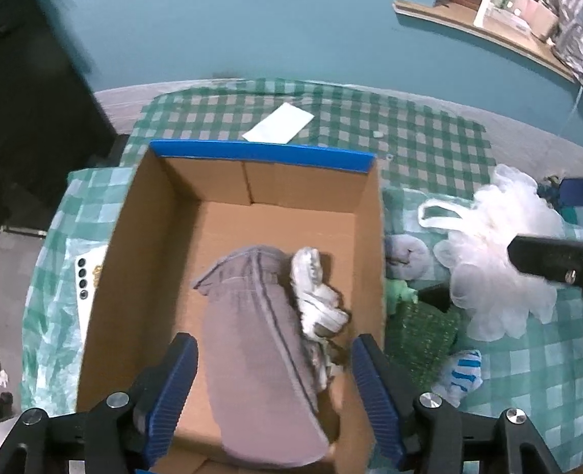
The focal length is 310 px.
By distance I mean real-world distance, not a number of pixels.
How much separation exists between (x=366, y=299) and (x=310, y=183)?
0.133 meters

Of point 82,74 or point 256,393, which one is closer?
point 256,393

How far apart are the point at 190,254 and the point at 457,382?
0.321m

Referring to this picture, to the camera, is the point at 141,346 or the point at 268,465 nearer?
the point at 268,465

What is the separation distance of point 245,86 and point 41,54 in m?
0.681

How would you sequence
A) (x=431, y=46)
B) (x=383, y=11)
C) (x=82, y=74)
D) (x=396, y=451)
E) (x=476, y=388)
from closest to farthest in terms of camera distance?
(x=396, y=451), (x=476, y=388), (x=383, y=11), (x=431, y=46), (x=82, y=74)

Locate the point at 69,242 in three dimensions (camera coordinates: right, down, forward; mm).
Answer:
(-303, 3, 351)

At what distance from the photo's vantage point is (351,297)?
327mm

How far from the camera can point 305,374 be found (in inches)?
10.05

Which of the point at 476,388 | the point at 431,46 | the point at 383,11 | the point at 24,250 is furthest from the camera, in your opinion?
the point at 24,250

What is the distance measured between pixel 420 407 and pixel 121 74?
1.174 metres

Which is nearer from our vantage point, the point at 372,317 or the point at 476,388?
the point at 372,317

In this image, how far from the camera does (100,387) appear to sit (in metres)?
0.212

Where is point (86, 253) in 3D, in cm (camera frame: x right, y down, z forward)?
(-26.5, 1.8, 34.3)

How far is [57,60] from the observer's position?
0.679 metres

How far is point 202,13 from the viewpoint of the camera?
0.672m

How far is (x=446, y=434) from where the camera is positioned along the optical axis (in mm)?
60

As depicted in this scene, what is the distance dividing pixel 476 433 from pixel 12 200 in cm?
115.9

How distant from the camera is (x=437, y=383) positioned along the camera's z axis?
26.0 cm

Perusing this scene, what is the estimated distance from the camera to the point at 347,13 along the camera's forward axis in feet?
2.138

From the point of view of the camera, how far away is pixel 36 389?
0.849ft

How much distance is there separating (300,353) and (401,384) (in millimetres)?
187

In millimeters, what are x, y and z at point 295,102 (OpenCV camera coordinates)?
(16, -412, 898)
